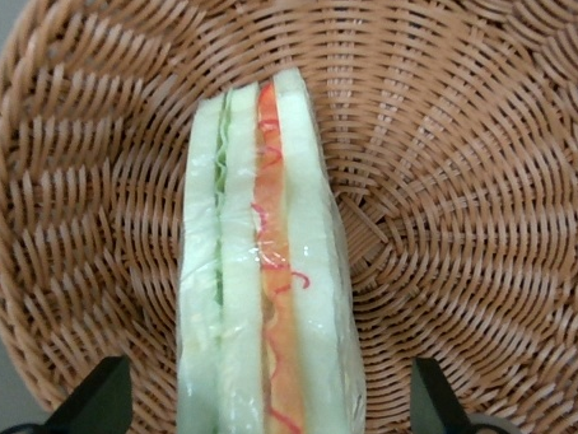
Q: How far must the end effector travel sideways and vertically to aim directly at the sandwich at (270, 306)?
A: left by 0.0 centimetres; up by 2.5 centimetres
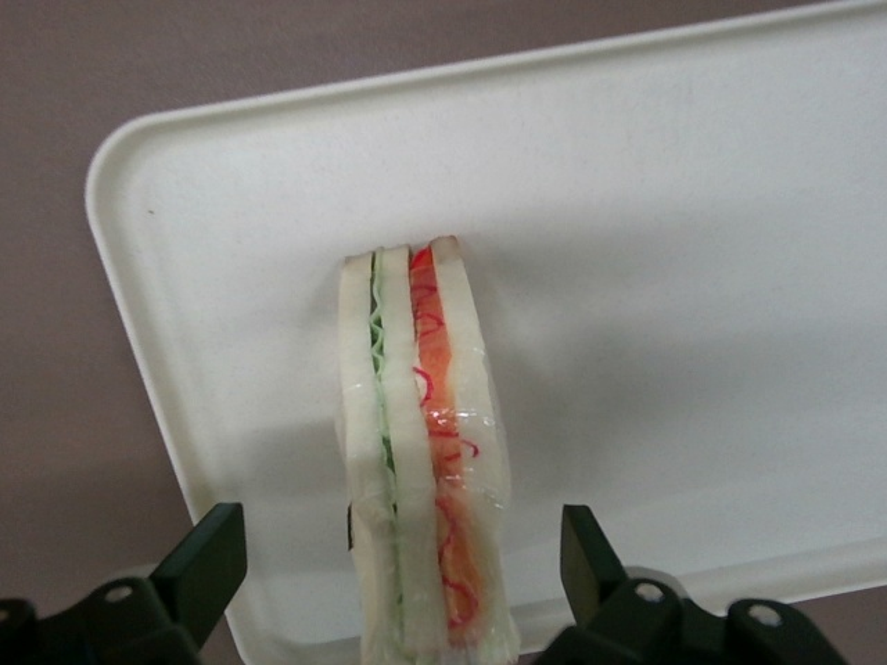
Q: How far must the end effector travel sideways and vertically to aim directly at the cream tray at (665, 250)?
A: right by 10.2 centimetres; up by 7.9 centimetres
